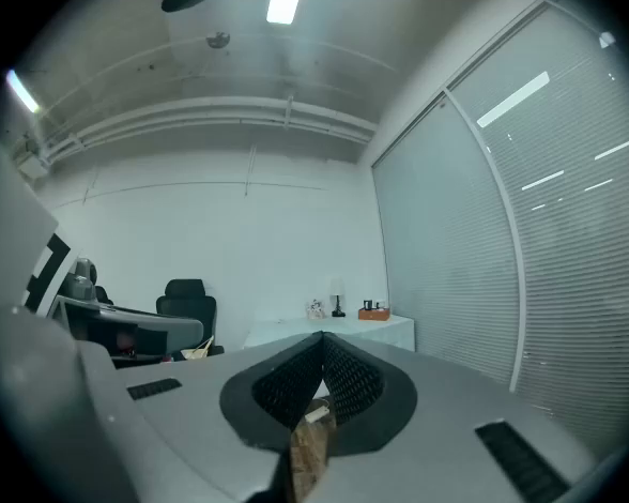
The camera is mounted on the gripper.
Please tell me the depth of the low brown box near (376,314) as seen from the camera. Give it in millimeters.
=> Depth: 1202 mm.
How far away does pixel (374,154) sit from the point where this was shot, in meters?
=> Close to 1.593 m.
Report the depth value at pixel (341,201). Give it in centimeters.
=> 181.3 cm or so.
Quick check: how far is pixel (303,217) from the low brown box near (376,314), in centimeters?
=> It's about 114.9 cm.
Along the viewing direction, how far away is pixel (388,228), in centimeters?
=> Roughly 144.2 cm.
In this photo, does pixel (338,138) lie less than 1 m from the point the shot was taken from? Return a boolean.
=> False
